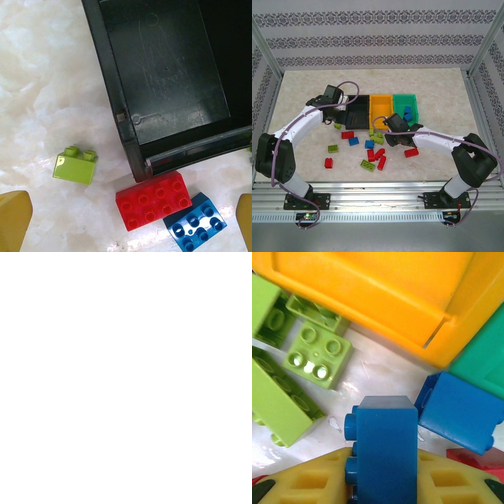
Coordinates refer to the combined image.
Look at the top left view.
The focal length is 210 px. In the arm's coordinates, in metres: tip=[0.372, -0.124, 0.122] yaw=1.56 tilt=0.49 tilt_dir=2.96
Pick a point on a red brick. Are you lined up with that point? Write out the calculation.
Red brick: pixel (152, 205)
Where the gripper would land: (123, 166)
Offset right in the image ~ 0.025 m
Offset up in the image ~ -0.033 m
Image right, in the arm's axes = (cos(yaw), sin(yaw)) = (cos(1.56), sin(1.56)) = (0.011, 1.000)
Image up, in the arm's axes = (-sin(yaw), cos(yaw)) = (-1.000, 0.011)
Move = offset right * image right + offset up * image up = 0.025 * (0.011, 1.000) + (-0.033) * (-1.000, 0.011) = (0.033, 0.025) m
Goal = tip + move = (0.372, -0.124) + (0.033, 0.025) = (0.405, -0.099) m
Length of the move = sqrt(0.033**2 + 0.025**2) = 0.041 m
Lined up (within 0.02 m)? 0.041 >= 0.02, so no
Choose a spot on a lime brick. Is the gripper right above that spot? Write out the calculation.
Lime brick: pixel (75, 165)
Where the gripper would land: (123, 166)
Offset right in the image ~ -0.041 m
Offset up in the image ~ 0.005 m
Image right, in the arm's axes = (cos(yaw), sin(yaw)) = (cos(1.56), sin(1.56)) = (0.011, 1.000)
Image up, in the arm's axes = (-sin(yaw), cos(yaw)) = (-1.000, 0.011)
Move = offset right * image right + offset up * image up = -0.041 * (0.011, 1.000) + 0.005 * (-1.000, 0.011) = (-0.005, -0.041) m
Goal = tip + move = (0.372, -0.124) + (-0.005, -0.041) = (0.367, -0.165) m
Length of the move = sqrt((-0.005)**2 + (-0.041)**2) = 0.041 m
Lined up (within 0.02 m)? 0.041 >= 0.02, so no
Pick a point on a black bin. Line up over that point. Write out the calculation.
Black bin: pixel (167, 79)
Where the gripper would land: (123, 166)
Offset right in the image ~ 0.041 m
Offset up in the image ~ 0.084 m
Image right, in the arm's axes = (cos(yaw), sin(yaw)) = (cos(1.56), sin(1.56)) = (0.011, 1.000)
Image up, in the arm's axes = (-sin(yaw), cos(yaw)) = (-1.000, 0.011)
Move = offset right * image right + offset up * image up = 0.041 * (0.011, 1.000) + 0.084 * (-1.000, 0.011) = (-0.084, 0.042) m
Goal = tip + move = (0.372, -0.124) + (-0.084, 0.042) = (0.288, -0.082) m
Length of the move = sqrt((-0.084)**2 + 0.042**2) = 0.094 m
Lined up before the move (within 0.02 m)? 0.094 >= 0.02, so no
